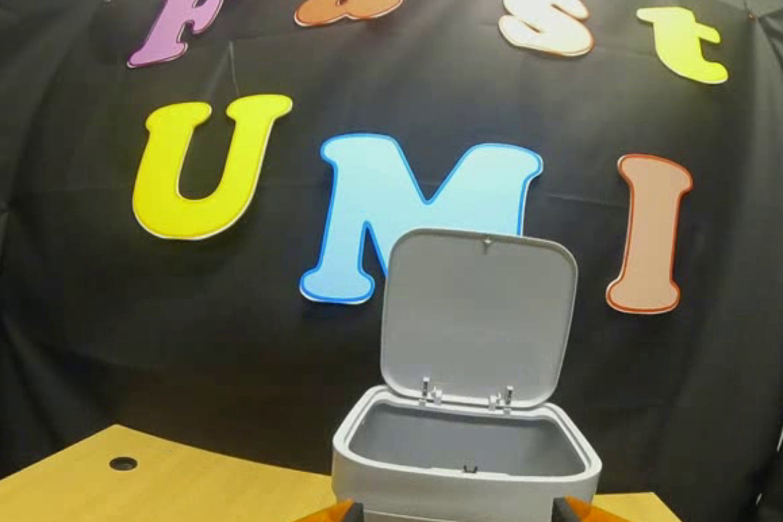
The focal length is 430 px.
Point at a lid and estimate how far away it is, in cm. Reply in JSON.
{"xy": [480, 284], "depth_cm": 42.1}
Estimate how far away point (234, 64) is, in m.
0.588
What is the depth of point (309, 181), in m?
0.607
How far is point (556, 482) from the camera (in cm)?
24.6
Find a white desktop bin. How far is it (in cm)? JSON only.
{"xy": [461, 453], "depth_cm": 44.7}
